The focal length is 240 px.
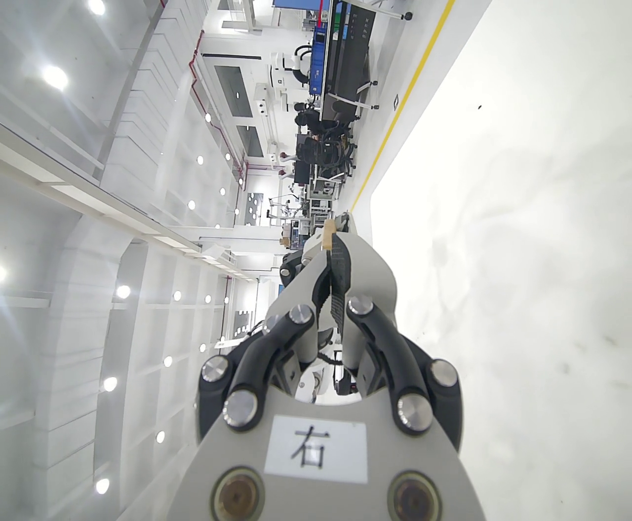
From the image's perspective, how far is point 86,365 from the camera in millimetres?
2784

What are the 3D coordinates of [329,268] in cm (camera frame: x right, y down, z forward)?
(0.8, 1.0, 11.5)

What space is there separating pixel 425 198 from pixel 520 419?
27.8 cm

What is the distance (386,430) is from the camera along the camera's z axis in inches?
2.13

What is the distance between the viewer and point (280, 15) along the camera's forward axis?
4129 mm

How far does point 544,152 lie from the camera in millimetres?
167

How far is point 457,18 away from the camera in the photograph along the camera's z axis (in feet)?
3.85

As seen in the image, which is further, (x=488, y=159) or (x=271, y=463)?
(x=488, y=159)

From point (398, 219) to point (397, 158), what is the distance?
0.12m

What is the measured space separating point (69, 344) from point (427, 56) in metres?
4.52

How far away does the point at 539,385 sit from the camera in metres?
0.17

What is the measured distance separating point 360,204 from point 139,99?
11.612 feet

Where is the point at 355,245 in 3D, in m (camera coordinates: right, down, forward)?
(0.020, -0.001, 0.111)

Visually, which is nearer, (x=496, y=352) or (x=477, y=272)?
(x=496, y=352)

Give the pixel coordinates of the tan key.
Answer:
(329, 236)

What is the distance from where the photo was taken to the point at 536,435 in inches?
6.68

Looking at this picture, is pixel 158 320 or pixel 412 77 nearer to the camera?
pixel 412 77

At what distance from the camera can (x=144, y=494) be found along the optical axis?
10.911ft
